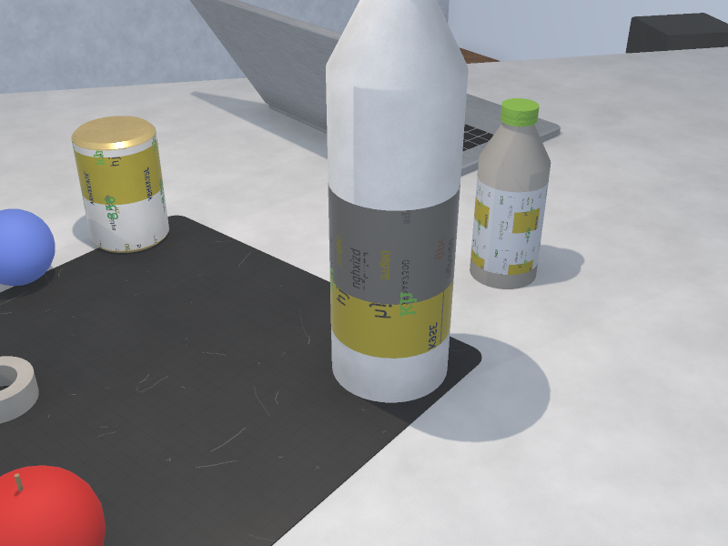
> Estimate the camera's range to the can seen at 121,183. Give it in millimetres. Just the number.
741
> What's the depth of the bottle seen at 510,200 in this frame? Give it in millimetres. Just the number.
687
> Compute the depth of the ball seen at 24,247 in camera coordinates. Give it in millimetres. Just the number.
696
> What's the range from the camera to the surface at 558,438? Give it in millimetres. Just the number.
571
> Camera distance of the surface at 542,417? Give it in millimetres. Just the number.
590
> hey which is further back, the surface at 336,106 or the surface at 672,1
surface at 672,1
